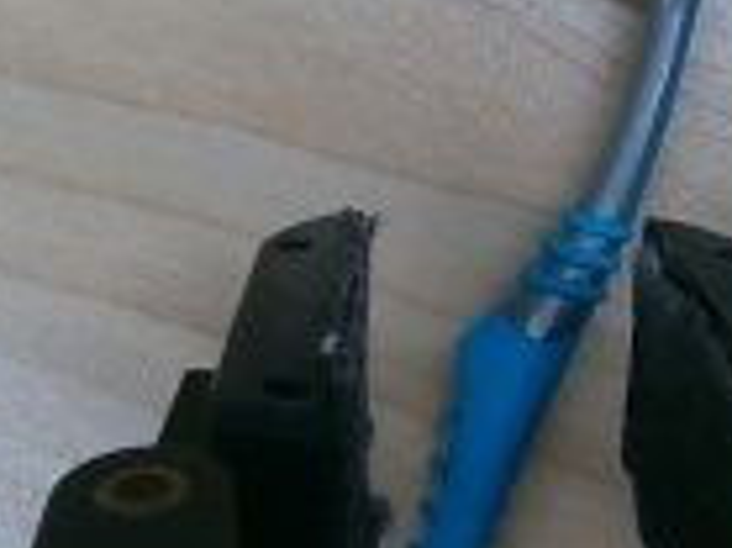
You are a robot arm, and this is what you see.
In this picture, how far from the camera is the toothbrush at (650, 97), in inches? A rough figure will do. 5 inches
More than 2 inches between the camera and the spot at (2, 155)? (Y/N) Y
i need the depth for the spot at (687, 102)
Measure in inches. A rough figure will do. 5 inches
